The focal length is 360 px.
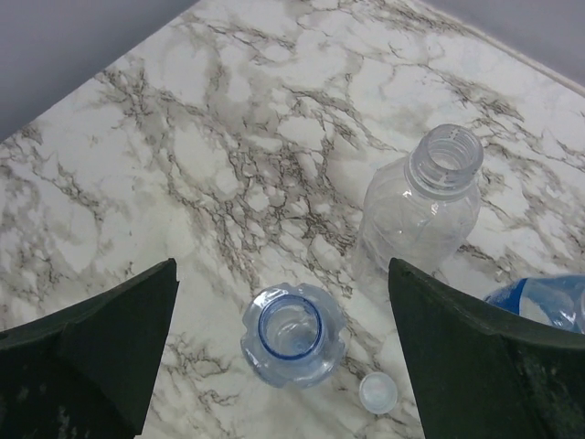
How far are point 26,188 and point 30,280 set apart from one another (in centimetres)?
11.3

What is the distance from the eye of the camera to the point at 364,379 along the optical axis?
311 millimetres

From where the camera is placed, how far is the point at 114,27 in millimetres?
483

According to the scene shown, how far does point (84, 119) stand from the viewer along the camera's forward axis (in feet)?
1.446

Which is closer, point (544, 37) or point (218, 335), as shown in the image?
point (218, 335)

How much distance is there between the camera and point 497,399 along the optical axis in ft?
0.221

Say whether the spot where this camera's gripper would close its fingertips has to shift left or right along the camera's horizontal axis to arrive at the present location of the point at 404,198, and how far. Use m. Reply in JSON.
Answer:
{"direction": "right", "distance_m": 0.061}

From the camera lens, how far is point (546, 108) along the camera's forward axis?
0.401 m

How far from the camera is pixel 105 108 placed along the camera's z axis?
0.445m

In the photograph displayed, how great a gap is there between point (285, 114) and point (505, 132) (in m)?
0.247

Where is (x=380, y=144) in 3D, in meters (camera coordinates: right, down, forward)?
(0.095, -0.086, 0.398)

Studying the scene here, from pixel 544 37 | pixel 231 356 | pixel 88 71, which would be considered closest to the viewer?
pixel 231 356

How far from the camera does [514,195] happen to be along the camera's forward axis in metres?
0.366

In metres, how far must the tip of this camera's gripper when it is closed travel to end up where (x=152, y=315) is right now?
0.052

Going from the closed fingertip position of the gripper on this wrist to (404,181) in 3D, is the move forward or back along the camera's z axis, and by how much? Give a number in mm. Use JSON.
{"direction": "forward", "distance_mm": 29}

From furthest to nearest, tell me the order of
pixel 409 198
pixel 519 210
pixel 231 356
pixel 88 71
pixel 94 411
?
pixel 88 71, pixel 519 210, pixel 231 356, pixel 409 198, pixel 94 411

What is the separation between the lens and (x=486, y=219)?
14.10 inches

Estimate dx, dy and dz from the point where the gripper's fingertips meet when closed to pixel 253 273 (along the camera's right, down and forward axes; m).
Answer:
(-0.035, 0.031, 0.205)

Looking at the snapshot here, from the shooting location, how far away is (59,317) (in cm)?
9.0

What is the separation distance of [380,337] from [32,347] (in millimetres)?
297

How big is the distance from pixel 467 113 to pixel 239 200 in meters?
0.276

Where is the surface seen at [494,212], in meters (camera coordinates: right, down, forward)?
(0.202, -0.010, 0.360)

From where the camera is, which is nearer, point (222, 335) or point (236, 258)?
point (222, 335)

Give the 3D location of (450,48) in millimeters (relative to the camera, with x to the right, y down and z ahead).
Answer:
(193, -217, 443)

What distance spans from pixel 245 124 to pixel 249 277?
0.182 metres

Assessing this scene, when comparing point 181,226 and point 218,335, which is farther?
point 181,226

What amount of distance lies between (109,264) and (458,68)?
1.501 ft
